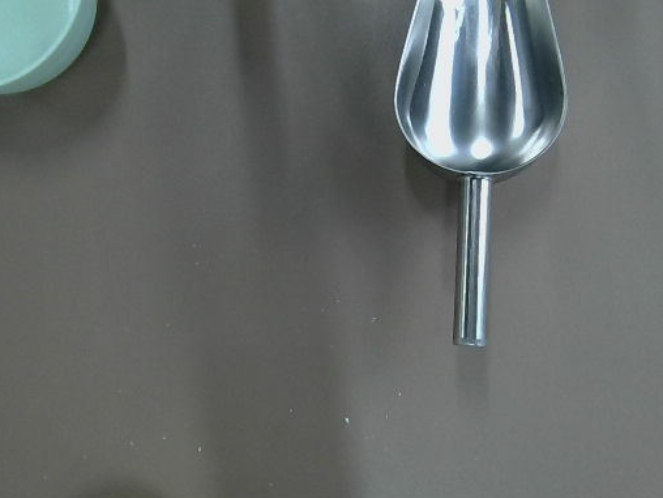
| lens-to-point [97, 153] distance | 41.1cm |
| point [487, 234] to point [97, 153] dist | 26.1cm |
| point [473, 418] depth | 36.8cm |
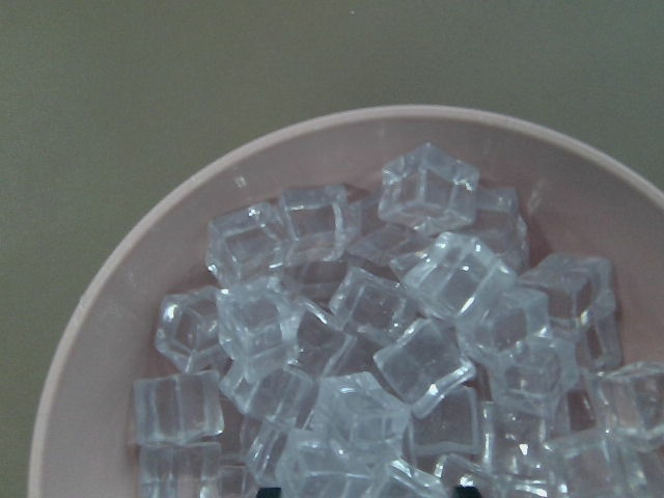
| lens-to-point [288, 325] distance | 15.4cm |
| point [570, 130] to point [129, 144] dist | 21.0cm |
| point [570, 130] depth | 22.5cm |
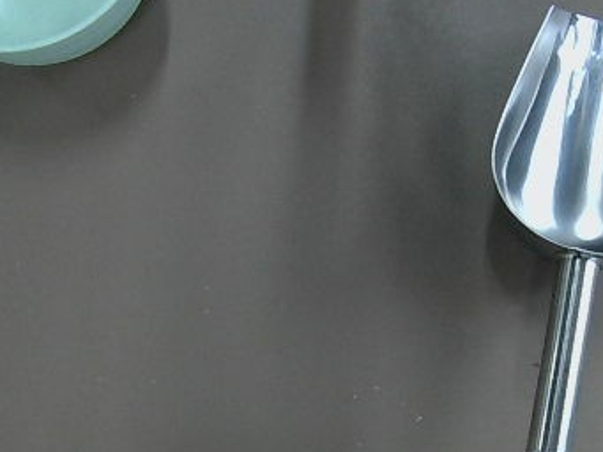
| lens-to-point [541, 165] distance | 39.0cm |
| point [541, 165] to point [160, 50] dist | 21.6cm |
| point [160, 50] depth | 46.2cm |
